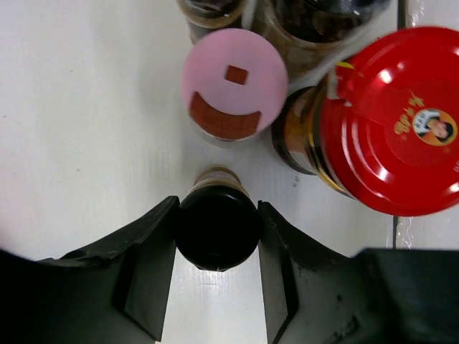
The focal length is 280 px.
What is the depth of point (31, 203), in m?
0.231
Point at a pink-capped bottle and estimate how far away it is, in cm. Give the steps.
Position in the image: (234, 82)
Edges: (234, 29), (234, 140)
Size in pixels = 140 − 29 = 111 px
Actual size ≈ 4.7 cm
Depth = focal length × actual size / size in pixels = 280 × 4.7 / 111 = 11.9 cm
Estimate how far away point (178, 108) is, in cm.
22.3
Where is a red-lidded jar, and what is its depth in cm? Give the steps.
Position in the image: (398, 118)
Edges: (366, 47), (366, 205)
Size in pixels = 205 − 47 = 158 px
Actual size ≈ 5.4 cm
Depth = focal length × actual size / size in pixels = 280 × 5.4 / 158 = 9.6 cm
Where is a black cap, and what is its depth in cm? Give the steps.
Position in the image: (217, 228)
Edges: (218, 185), (218, 270)
Size in pixels = 270 − 185 = 85 px
Actual size ≈ 4.0 cm
Depth = focal length × actual size / size in pixels = 280 × 4.0 / 85 = 13.2 cm
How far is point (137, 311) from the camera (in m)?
0.081
